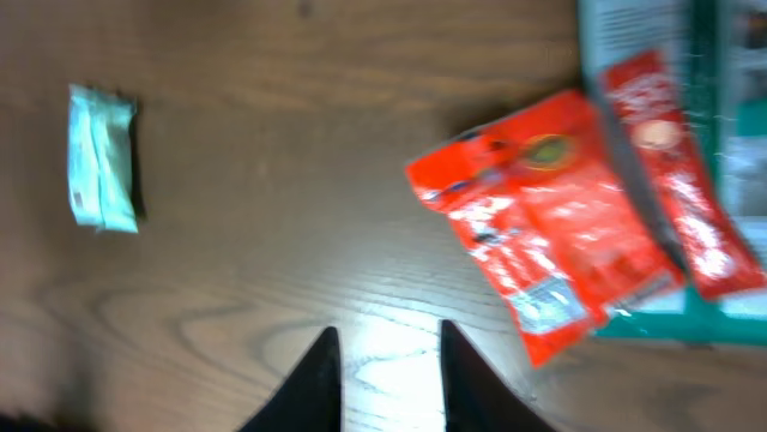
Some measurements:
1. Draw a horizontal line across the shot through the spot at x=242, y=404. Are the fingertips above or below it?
The fingertips appear above the spot at x=242, y=404 in the shot.
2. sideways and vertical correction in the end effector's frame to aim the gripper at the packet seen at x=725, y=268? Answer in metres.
In the tool frame, pointing the fingers straight at the packet seen at x=725, y=268 calls for a shift of 0.204 meters to the right and 0.052 meters down.
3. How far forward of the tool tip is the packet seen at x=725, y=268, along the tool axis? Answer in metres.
The along-axis distance from the fingertips to the packet seen at x=725, y=268 works out to 0.124 meters.
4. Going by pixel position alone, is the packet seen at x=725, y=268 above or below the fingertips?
In the image, the packet seen at x=725, y=268 is above the fingertips.
